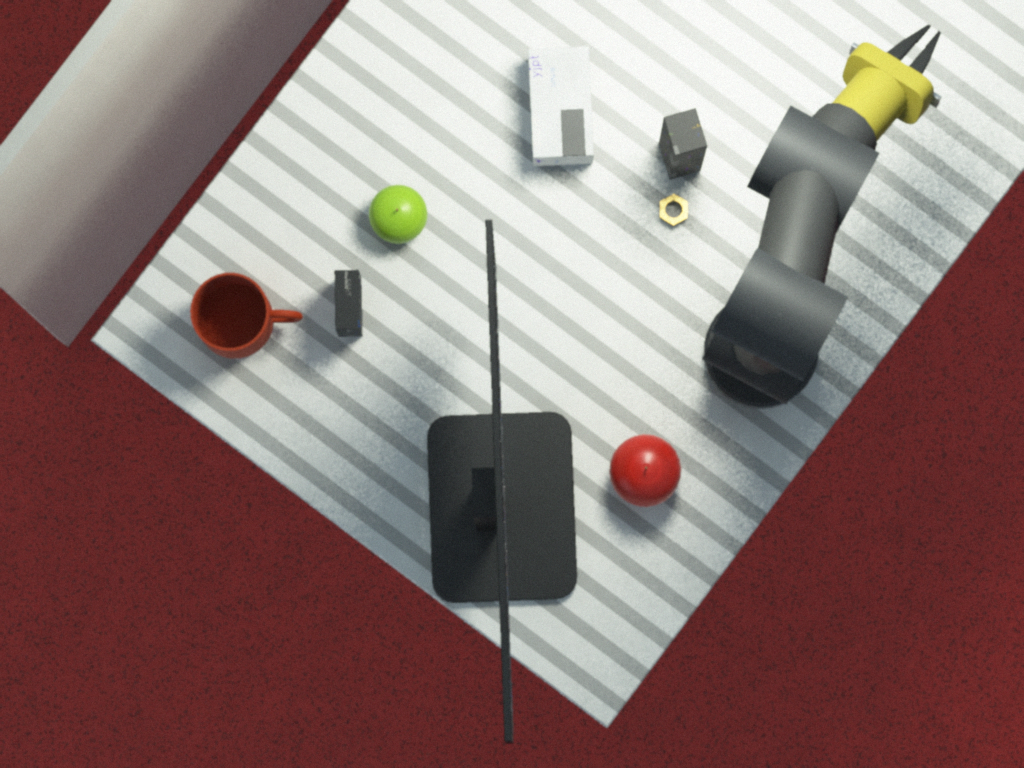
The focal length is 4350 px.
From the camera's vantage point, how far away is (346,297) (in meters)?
5.04

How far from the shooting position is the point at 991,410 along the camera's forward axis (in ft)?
19.69

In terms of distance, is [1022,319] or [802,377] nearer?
[802,377]

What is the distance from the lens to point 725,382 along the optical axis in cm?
507.5

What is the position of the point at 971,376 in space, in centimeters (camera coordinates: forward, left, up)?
(600.5, -63.4, 1.0)

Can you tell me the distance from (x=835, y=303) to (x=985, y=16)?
0.70 metres

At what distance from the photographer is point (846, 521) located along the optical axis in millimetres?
5988

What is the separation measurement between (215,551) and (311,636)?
0.18m

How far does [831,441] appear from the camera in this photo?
6.00 metres

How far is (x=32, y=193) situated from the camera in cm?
505.7

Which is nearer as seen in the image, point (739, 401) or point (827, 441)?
point (739, 401)

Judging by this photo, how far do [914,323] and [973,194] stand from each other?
35.23 inches

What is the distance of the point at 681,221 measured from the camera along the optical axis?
512.0 cm

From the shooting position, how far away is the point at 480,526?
499.0cm

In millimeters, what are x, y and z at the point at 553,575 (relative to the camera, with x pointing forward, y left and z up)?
(5081, -48, -224)

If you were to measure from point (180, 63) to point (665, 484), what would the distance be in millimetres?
837

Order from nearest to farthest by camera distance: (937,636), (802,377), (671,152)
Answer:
(802,377) → (671,152) → (937,636)

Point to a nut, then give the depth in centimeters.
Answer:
(675, 200), 511.3 centimeters
